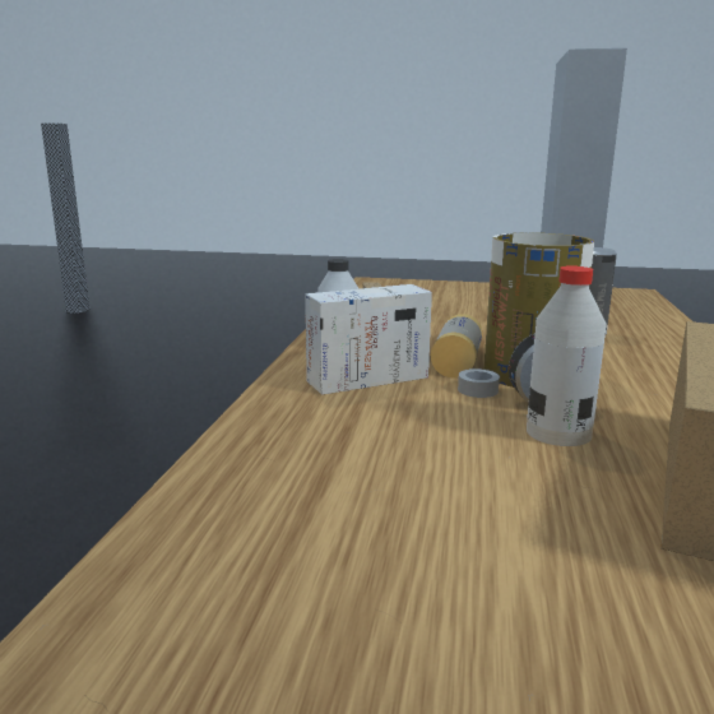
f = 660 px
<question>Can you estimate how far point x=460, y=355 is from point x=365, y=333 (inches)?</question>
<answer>5.2</answer>
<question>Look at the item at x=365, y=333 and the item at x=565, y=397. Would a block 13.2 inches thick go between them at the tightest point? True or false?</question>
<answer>false</answer>
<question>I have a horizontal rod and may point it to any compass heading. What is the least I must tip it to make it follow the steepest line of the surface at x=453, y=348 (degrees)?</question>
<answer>90</answer>
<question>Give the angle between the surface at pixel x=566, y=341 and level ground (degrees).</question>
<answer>90</answer>
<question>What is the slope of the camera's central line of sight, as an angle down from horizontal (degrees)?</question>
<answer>18</answer>
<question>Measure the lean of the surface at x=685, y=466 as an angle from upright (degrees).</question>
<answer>0</answer>
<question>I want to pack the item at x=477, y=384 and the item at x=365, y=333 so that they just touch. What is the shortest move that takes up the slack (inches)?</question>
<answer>1.8</answer>
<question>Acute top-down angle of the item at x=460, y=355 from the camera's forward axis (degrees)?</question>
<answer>15</answer>
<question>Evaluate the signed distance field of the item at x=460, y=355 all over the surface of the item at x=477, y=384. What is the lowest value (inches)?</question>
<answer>0.5</answer>
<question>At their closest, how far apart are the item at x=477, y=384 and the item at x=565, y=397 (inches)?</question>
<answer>3.2</answer>
